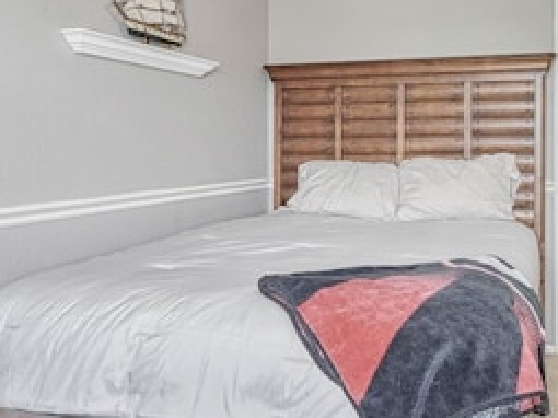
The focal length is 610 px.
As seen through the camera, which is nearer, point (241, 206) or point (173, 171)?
point (173, 171)

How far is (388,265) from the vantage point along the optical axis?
6.50 ft

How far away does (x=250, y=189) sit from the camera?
4.00m

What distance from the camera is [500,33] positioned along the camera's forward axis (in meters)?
3.47

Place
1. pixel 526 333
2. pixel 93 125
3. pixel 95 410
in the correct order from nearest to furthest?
1. pixel 526 333
2. pixel 95 410
3. pixel 93 125

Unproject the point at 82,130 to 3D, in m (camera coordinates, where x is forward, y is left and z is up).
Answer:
(2.72, 0.79, 0.34)

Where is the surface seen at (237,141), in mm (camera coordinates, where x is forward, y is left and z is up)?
(3867, 233, 434)

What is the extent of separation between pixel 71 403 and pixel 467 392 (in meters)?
1.05

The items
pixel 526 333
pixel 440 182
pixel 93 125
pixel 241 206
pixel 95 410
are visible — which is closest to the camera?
pixel 526 333

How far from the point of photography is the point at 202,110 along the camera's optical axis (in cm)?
350

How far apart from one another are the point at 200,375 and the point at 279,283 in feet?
0.98

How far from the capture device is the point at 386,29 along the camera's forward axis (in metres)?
3.79

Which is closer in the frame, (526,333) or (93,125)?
(526,333)

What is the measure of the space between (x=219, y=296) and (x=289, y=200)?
2.21 metres

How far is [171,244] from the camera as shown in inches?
107

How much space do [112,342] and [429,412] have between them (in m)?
0.85

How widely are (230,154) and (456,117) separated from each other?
4.57ft

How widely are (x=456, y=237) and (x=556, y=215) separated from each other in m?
1.18

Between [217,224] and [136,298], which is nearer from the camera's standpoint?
[136,298]

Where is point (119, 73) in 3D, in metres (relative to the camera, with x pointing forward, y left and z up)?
(2.88, 0.70, 0.63)

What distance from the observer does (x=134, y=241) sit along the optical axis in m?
3.03

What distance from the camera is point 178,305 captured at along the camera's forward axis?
1.73 m

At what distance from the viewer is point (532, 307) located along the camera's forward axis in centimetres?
179
